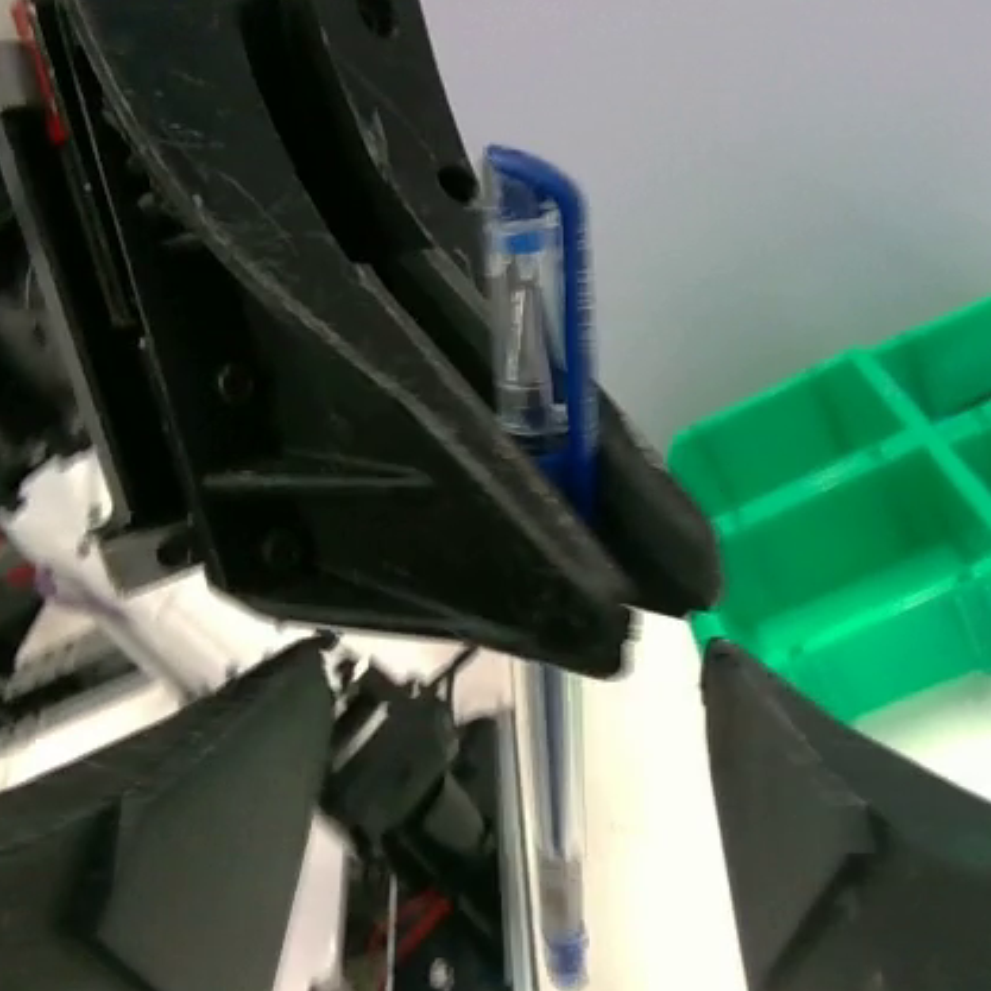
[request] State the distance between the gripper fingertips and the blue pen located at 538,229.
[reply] ~0.067 m
